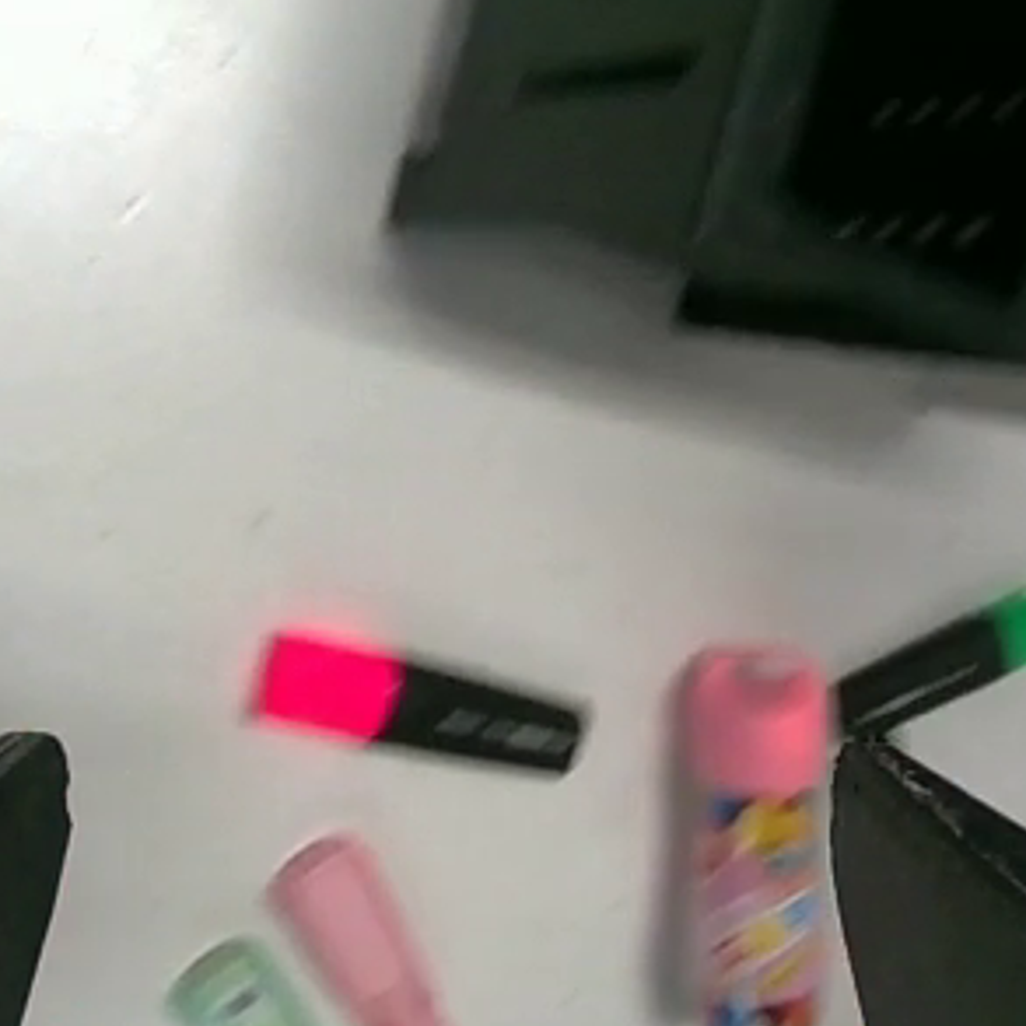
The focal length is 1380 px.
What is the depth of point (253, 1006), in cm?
38.1
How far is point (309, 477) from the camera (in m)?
0.365
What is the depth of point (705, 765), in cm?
43.6
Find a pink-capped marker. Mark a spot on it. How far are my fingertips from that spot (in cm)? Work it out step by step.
Where the fingertips would meet: at (442, 770), depth ≈ 14.9 cm
Pink-capped marker: at (334, 901), depth ≈ 38.9 cm
Ahead = object depth - fingertip depth = 38.9 - 14.9 = 24.0 cm
Right of the fingertips ≈ -3.9 cm
Down from the fingertips ≈ 6.4 cm
Straight-line distance = √(ahead² + right² + down²) = √(24.0² + (-3.9)² + 6.4²) = 25.1 cm
